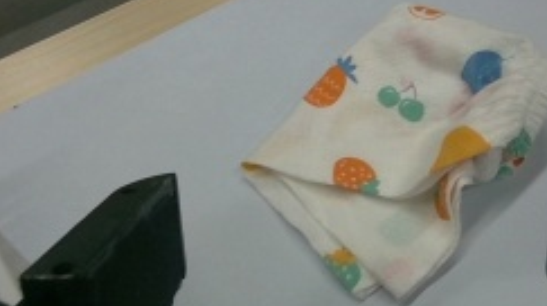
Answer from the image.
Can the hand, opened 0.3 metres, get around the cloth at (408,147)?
yes

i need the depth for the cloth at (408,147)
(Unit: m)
about 0.276 metres

